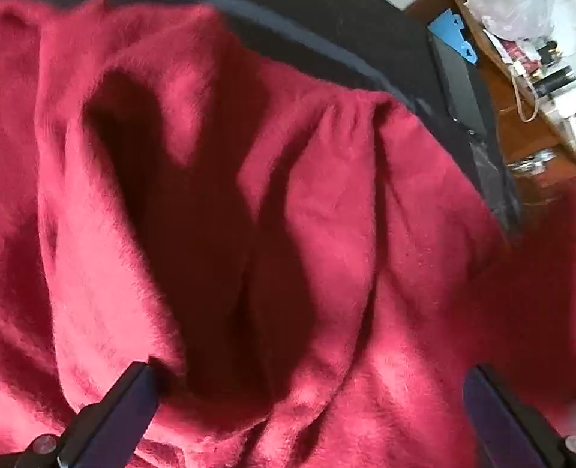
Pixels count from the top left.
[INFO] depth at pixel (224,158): 19 centimeters
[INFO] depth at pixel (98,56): 16 centimeters
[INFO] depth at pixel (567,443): 5 centimeters
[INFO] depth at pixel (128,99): 15 centimeters
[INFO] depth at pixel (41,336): 14 centimeters
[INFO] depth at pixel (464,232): 32 centimeters
